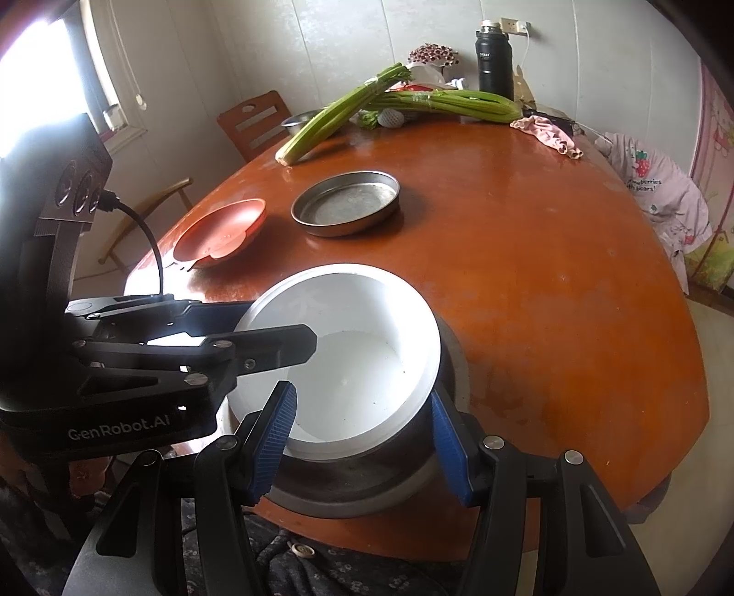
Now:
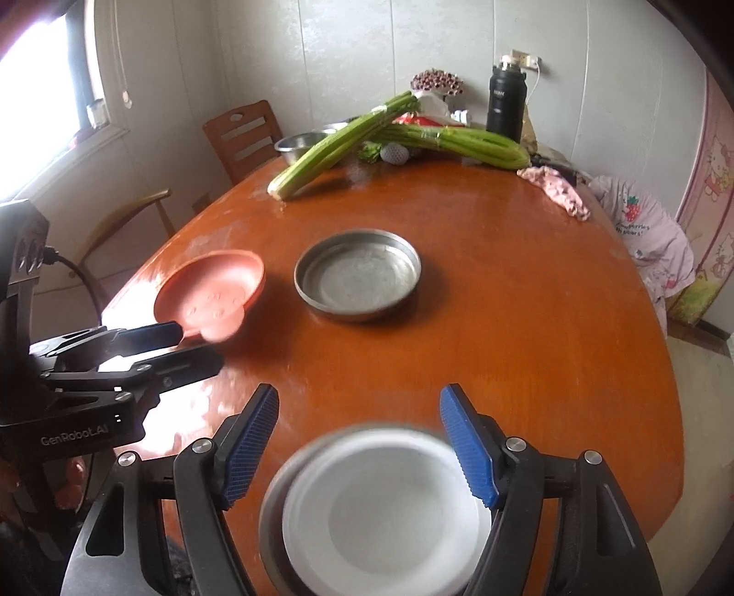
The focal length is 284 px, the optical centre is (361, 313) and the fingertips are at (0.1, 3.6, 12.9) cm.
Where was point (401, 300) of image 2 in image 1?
[382, 214]
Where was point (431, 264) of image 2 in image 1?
[416, 193]
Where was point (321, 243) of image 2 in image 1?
[317, 185]
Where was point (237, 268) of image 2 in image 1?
[244, 212]
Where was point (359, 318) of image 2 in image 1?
[345, 231]
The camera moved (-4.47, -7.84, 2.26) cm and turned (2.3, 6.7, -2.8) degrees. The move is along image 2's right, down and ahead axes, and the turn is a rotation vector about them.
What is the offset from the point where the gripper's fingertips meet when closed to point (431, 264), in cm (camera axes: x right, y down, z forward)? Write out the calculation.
Match in image 1: (416, 193)
Lens distortion: too large to triangulate
Depth ≈ 32.4 cm
Right of the camera ≈ 8.2 cm
Down from the camera ≈ -5.8 cm
Offset = (right, down, depth) - fingertips = (8.2, -5.8, 32.4) - (0.1, 3.6, 12.9) = (8.1, -9.4, 19.5) cm
Between the fingers? no
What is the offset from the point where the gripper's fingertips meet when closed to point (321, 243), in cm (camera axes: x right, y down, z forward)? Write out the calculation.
Match in image 1: (317, 185)
Lens distortion: too large to triangulate
Depth ≈ 33.1 cm
Right of the camera ≈ -4.8 cm
Down from the camera ≈ -8.4 cm
Offset = (right, down, depth) - fingertips = (-4.8, -8.4, 33.1) - (0.1, 3.6, 12.9) = (-4.9, -12.0, 20.2) cm
Between the fingers? no
